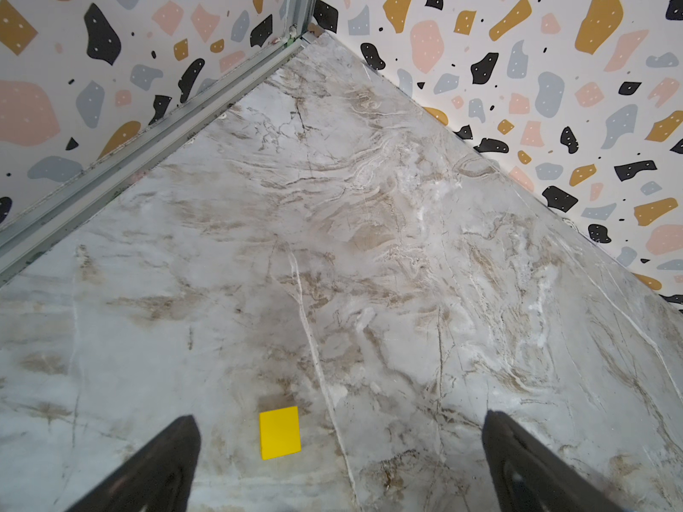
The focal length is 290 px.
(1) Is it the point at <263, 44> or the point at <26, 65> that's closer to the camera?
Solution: the point at <26, 65>
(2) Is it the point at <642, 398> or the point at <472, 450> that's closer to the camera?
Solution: the point at <472, 450>
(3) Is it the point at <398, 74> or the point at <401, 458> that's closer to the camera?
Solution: the point at <401, 458>
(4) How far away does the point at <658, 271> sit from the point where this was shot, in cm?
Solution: about 52.2 cm
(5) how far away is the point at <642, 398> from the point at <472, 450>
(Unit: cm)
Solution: about 31.2 cm
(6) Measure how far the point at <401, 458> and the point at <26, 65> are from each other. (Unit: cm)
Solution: about 42.4 cm
